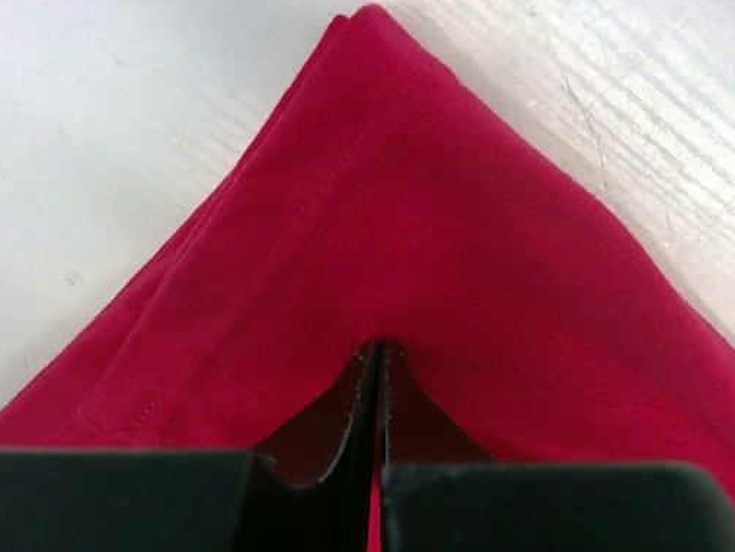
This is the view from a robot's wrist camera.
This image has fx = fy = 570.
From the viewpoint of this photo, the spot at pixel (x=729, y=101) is 0.116m away.
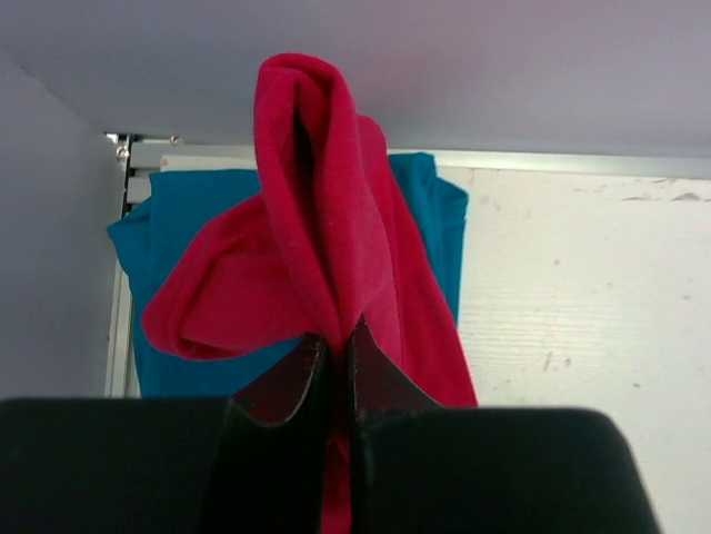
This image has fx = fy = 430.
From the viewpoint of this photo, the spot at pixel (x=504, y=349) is 0.325m away.
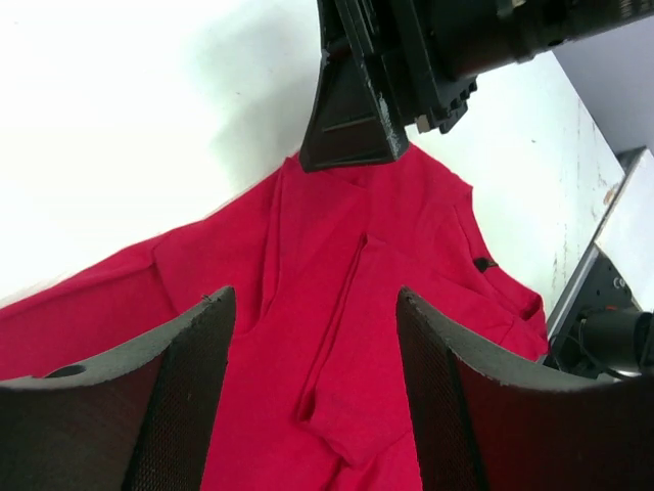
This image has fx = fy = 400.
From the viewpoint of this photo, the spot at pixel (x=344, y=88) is 0.212m away.
